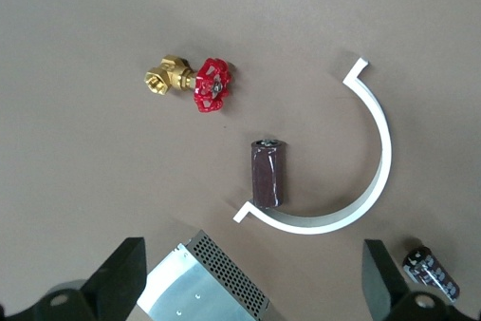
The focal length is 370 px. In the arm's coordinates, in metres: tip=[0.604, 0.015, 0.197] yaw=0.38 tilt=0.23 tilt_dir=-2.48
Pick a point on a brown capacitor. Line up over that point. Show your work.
Brown capacitor: pixel (267, 151)
Where the gripper would land: (311, 152)
Offset right in the picture ≈ -0.039 m
Offset up in the picture ≈ 0.005 m
Picture right, in the arm's axes = (cos(yaw), sin(yaw)) = (cos(0.38), sin(0.38)) = (0.929, 0.371)
Picture up, in the arm's axes = (-sin(yaw), cos(yaw)) = (-0.371, 0.929)
Move = offset right * picture right + offset up * picture up = -0.039 * (0.929, 0.371) + 0.005 * (-0.371, 0.929) = (-0.038, -0.010) m
Goal = tip + move = (0.604, 0.015) + (-0.038, -0.010) = (0.566, 0.005) m
Distance to move = sqrt((-0.038)^2 + (-0.010)^2) = 0.039 m
Lined up before the move (within 0.02 m)? 0.039 >= 0.02, so no
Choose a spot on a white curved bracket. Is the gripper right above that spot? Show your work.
White curved bracket: pixel (294, 224)
Where the gripper would land: (311, 152)
Offset right in the picture ≈ -0.014 m
Offset up in the picture ≈ -0.068 m
Picture right, in the arm's axes = (cos(yaw), sin(yaw)) = (cos(0.38), sin(0.38)) = (0.929, 0.371)
Picture up, in the arm's axes = (-sin(yaw), cos(yaw)) = (-0.371, 0.929)
Move = offset right * picture right + offset up * picture up = -0.014 * (0.929, 0.371) + (-0.068) * (-0.371, 0.929) = (0.012, -0.068) m
Goal = tip + move = (0.604, 0.015) + (0.012, -0.068) = (0.616, -0.053) m
Distance to move = sqrt(0.012^2 + (-0.068)^2) = 0.069 m
Lined up (within 0.02 m)? 0.069 >= 0.02, so no
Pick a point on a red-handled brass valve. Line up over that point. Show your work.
Red-handled brass valve: pixel (210, 82)
Where the gripper would land: (311, 152)
Offset right in the picture ≈ -0.084 m
Offset up in the picture ≈ 0.071 m
Picture right, in the arm's axes = (cos(yaw), sin(yaw)) = (cos(0.38), sin(0.38)) = (0.929, 0.371)
Picture up, in the arm's axes = (-sin(yaw), cos(yaw)) = (-0.371, 0.929)
Move = offset right * picture right + offset up * picture up = -0.084 * (0.929, 0.371) + 0.071 * (-0.371, 0.929) = (-0.104, 0.035) m
Goal = tip + move = (0.604, 0.015) + (-0.104, 0.035) = (0.500, 0.050) m
Distance to move = sqrt((-0.104)^2 + 0.035^2) = 0.110 m
Lined up before the move (within 0.02 m)? 0.110 >= 0.02, so no
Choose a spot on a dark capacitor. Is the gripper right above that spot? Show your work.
Dark capacitor: pixel (424, 270)
Where the gripper would land: (311, 152)
Offset right in the picture ≈ 0.105 m
Offset up in the picture ≈ -0.097 m
Picture right, in the arm's axes = (cos(yaw), sin(yaw)) = (cos(0.38), sin(0.38)) = (0.929, 0.371)
Picture up, in the arm's axes = (-sin(yaw), cos(yaw)) = (-0.371, 0.929)
Move = offset right * picture right + offset up * picture up = 0.105 * (0.929, 0.371) + (-0.097) * (-0.371, 0.929) = (0.134, -0.051) m
Goal = tip + move = (0.604, 0.015) + (0.134, -0.051) = (0.738, -0.036) m
Distance to move = sqrt(0.134^2 + (-0.051)^2) = 0.143 m
Lined up (within 0.02 m)? 0.143 >= 0.02, so no
